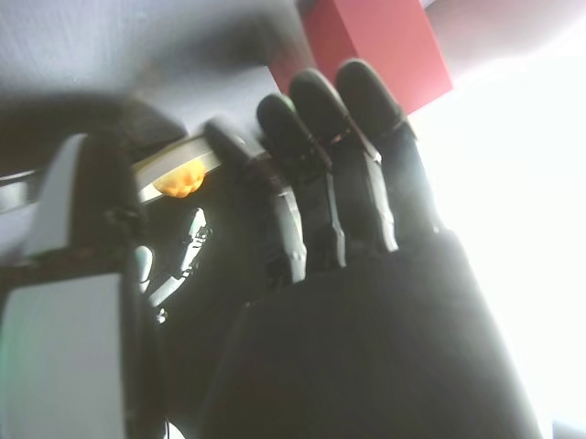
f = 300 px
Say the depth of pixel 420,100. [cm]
23.1 centimetres

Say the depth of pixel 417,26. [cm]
24.4 centimetres

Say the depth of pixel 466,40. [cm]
40.1 centimetres

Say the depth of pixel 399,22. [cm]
23.1 centimetres

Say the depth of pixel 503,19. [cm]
36.6 centimetres

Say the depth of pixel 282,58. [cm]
24.9 centimetres

